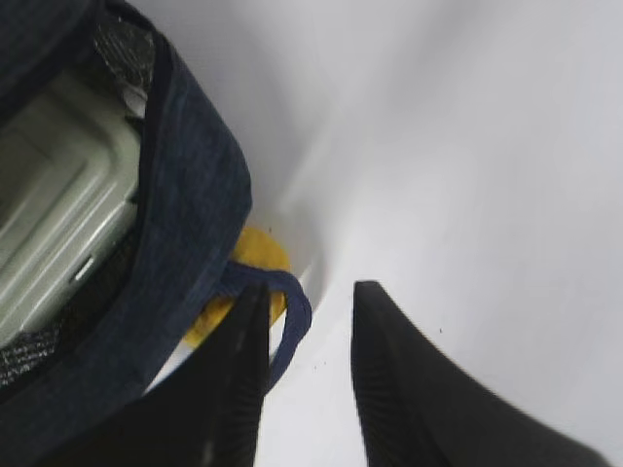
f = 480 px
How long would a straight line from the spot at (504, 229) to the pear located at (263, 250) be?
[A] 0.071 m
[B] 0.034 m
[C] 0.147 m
[C] 0.147 m
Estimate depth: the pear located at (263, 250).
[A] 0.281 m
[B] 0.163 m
[A] 0.281 m
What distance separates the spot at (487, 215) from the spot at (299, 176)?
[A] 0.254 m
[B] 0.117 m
[B] 0.117 m
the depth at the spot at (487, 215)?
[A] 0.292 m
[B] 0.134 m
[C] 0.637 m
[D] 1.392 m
[A] 0.292 m
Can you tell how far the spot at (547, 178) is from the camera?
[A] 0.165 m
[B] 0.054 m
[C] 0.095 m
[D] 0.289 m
[D] 0.289 m
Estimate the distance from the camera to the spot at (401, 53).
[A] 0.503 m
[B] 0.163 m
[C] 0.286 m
[C] 0.286 m
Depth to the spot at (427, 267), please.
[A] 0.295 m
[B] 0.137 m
[A] 0.295 m
